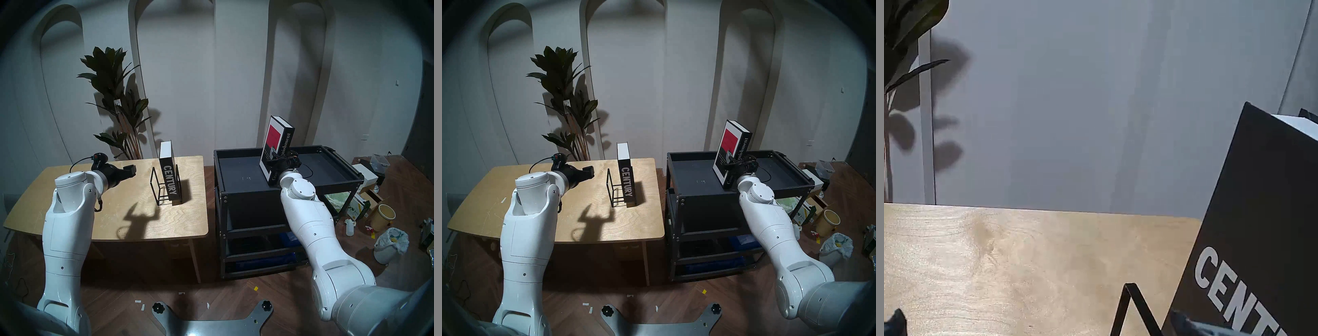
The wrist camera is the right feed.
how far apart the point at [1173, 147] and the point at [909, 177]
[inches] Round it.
39
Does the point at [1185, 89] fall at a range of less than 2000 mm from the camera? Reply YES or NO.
YES.
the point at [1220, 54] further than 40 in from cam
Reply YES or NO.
YES.
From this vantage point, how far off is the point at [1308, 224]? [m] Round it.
0.19
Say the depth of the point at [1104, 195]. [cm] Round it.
178
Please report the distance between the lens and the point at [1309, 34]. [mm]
1643
